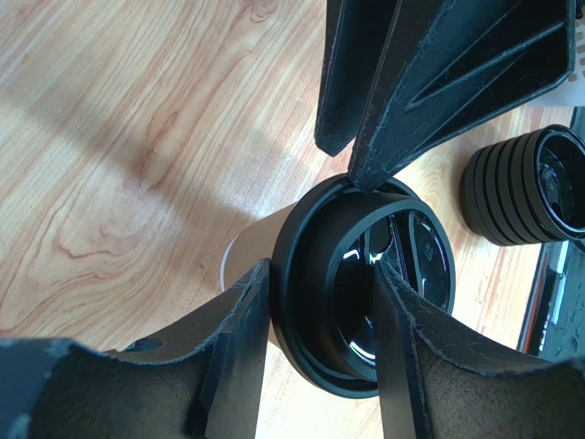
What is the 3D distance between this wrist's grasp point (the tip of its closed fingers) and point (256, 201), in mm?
101

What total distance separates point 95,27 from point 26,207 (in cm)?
9.4

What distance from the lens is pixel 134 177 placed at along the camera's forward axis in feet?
0.677

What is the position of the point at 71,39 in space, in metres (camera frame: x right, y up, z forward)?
(-0.105, 0.086, 0.196)

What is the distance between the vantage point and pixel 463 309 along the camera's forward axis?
1.078ft

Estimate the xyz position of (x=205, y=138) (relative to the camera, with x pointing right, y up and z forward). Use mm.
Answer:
(-48, 45, 226)

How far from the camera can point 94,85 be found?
7.87 inches

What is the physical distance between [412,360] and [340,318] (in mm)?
64

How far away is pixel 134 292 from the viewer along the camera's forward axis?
202mm

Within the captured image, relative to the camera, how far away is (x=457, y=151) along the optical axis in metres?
0.338

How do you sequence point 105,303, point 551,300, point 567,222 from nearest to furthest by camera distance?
point 105,303
point 567,222
point 551,300

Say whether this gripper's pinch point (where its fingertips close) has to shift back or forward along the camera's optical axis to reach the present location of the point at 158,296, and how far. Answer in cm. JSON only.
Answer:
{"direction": "forward", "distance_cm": 5.9}

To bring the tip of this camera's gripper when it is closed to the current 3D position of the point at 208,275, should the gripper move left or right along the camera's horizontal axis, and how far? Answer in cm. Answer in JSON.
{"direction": "left", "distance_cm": 5.7}

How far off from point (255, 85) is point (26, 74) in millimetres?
114

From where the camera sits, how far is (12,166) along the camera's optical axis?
18.2cm

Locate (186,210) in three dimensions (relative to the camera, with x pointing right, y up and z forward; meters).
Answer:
(-0.057, 0.005, 0.218)

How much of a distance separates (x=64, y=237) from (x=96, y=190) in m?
0.026

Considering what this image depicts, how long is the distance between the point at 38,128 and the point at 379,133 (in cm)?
15.6

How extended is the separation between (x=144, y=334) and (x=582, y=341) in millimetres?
468

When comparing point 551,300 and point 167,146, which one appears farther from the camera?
point 551,300

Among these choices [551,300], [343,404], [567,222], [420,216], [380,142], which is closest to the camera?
[380,142]

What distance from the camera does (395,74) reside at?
0.366 feet

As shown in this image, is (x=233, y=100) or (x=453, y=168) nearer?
(x=233, y=100)

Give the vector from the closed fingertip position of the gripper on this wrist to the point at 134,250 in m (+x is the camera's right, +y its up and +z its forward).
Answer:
(-0.089, 0.005, 0.055)

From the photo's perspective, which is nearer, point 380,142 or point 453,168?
point 380,142

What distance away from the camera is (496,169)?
11.59 inches

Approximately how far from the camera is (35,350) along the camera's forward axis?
0.034m
